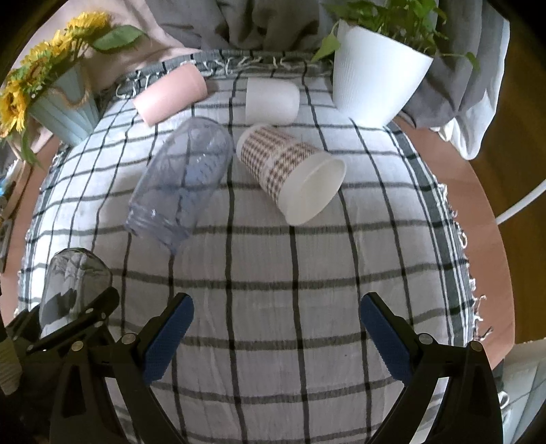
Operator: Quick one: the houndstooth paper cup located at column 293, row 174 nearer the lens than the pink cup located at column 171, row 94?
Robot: Yes
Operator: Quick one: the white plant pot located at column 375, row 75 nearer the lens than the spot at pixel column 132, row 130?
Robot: Yes
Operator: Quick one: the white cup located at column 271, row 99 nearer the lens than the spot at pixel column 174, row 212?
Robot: No
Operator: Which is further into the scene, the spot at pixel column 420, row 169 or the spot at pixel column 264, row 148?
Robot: spot at pixel column 420, row 169
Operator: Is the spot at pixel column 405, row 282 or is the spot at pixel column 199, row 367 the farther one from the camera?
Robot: spot at pixel column 405, row 282
